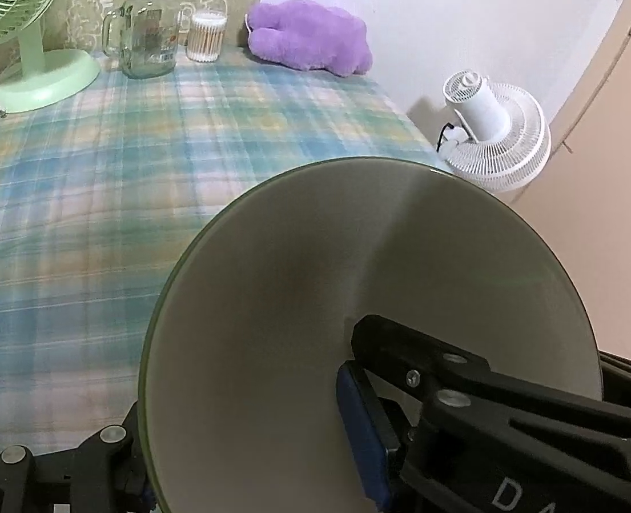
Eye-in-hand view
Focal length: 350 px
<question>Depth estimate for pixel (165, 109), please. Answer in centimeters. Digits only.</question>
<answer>36.1</answer>
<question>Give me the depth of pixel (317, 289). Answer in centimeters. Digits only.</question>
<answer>11.3</answer>
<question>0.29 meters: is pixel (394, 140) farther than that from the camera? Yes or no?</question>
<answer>Yes.</answer>
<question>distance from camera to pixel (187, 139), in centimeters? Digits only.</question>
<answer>33.9</answer>
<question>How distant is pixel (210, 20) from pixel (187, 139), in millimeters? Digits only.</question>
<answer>232</answer>
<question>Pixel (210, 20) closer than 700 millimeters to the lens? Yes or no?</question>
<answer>Yes.</answer>
